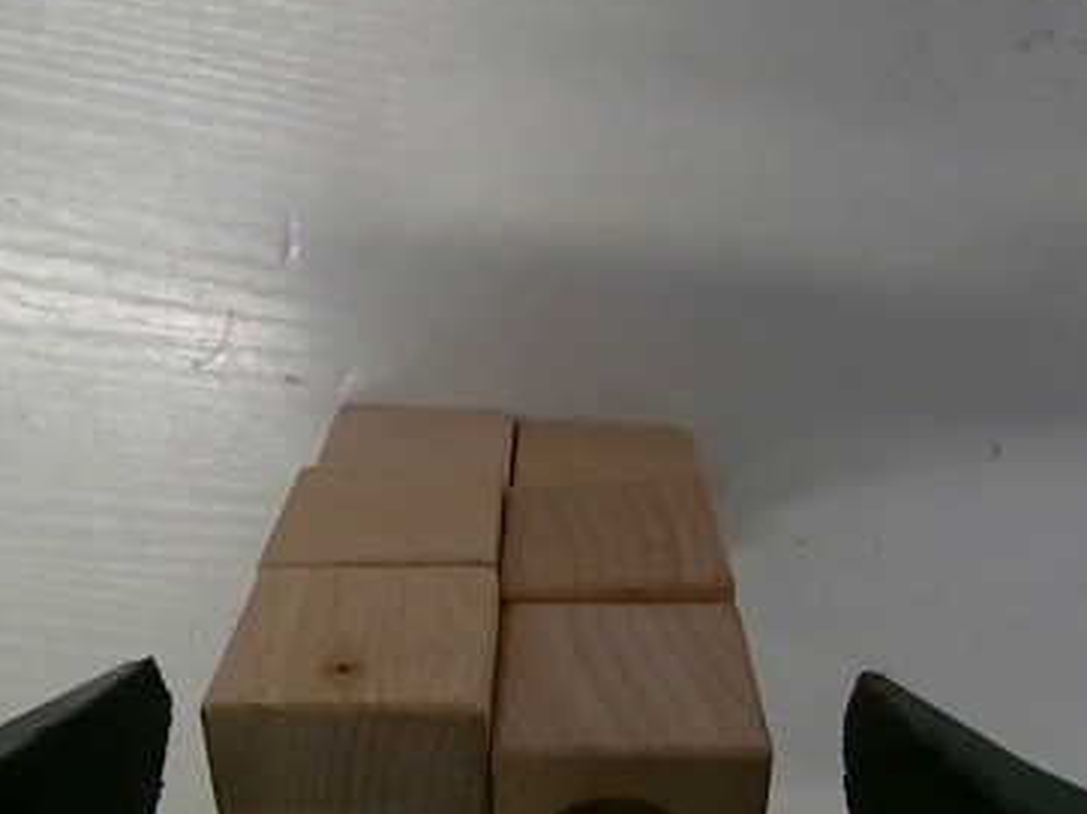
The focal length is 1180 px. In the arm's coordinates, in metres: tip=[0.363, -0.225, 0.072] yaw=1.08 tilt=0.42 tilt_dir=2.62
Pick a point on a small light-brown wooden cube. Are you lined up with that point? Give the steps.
Small light-brown wooden cube: at (346, 707)
Spot straight below the gripper: (498, 681)
Gap right in the picture ≈ -0.014 m
Gap up in the picture ≈ 0.013 m (as if seen from straight overhead; perspective puts the point's pixel below the landing spot)
Picture right, in the arm's axes = (cos(yaw), sin(yaw)) = (cos(1.08), sin(1.08)) = (0.471, 0.882)
Picture up, in the arm's axes = (-sin(yaw), cos(yaw)) = (-0.882, 0.471)
Move = gap right × picture right + gap up × picture up = -0.014 × (0.471, 0.882) + 0.013 × (-0.882, 0.471) = (-0.018, -0.006) m
Goal = tip + move = (0.363, -0.225) + (-0.018, -0.006) = (0.345, -0.231) m
Length of the move = √((-0.018)² + (-0.006)²) = 0.019 m
Lined up (within 0.02 m)? 0.019 < 0.02, so yes
